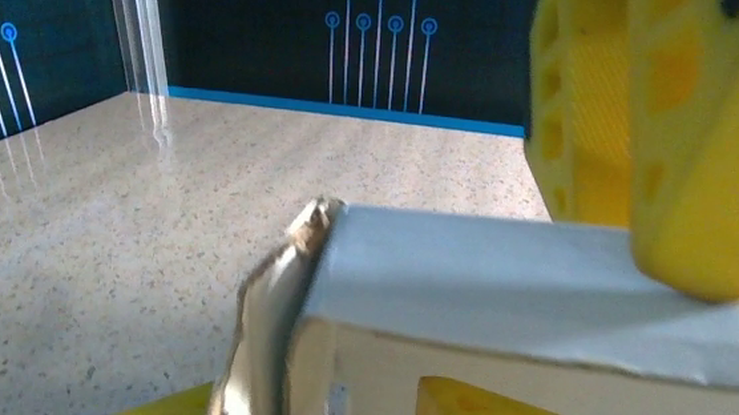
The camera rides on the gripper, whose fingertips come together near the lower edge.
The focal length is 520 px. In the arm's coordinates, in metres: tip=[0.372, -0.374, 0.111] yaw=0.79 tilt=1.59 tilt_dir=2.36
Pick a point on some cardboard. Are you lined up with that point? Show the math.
Cardboard: pixel (422, 285)
Going straight down, the gripper lands at: (339, 404)
Gap right in the picture ≈ 0.012 m
Gap up in the picture ≈ -0.002 m
Picture right, in the arm's axes = (cos(yaw), sin(yaw)) = (cos(0.79), sin(0.79)) = (0.704, 0.710)
Picture up, in the arm's axes = (-sin(yaw), cos(yaw)) = (-0.710, 0.704)
Move = gap right · picture right + gap up · picture up = 0.012 · (0.704, 0.710) + (-0.002) · (-0.710, 0.704) = (0.010, 0.007) m
Goal = tip + move = (0.372, -0.374) + (0.010, 0.007) = (0.382, -0.367) m
Distance to move = √(0.010² + 0.007²) = 0.012 m
Lined up (within 0.02 m)? 0.012 < 0.02, so yes
